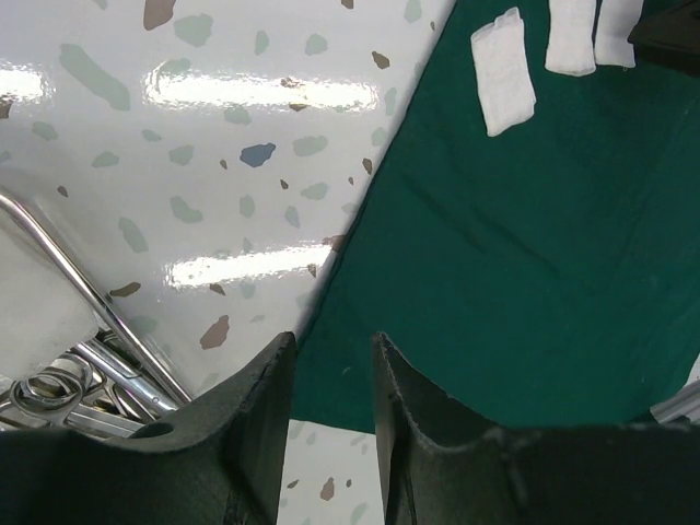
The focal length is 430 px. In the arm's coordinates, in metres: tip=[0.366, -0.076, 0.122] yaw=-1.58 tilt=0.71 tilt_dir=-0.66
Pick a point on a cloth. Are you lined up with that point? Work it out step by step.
Cloth: pixel (526, 259)
Spot straight below the gripper: (251, 259)
Offset right in the picture ≈ 0.225 m
Offset up in the picture ≈ -0.030 m
Picture right, in the arm's axes = (cos(yaw), sin(yaw)) = (cos(-1.58), sin(-1.58)) = (-0.009, -1.000)
Picture up, in the arm's axes = (-sin(yaw), cos(yaw)) = (1.000, -0.009)
Move = offset right × picture right + offset up × picture up = 0.225 × (-0.009, -1.000) + (-0.030) × (1.000, -0.009) = (-0.032, -0.225) m
Target = tip + move = (0.366, -0.076) + (-0.032, -0.225) = (0.334, -0.301) m
Length of the move = √((-0.032)² + (-0.225)²) = 0.227 m
Lined up (within 0.02 m)? 0.227 ≥ 0.02, so no
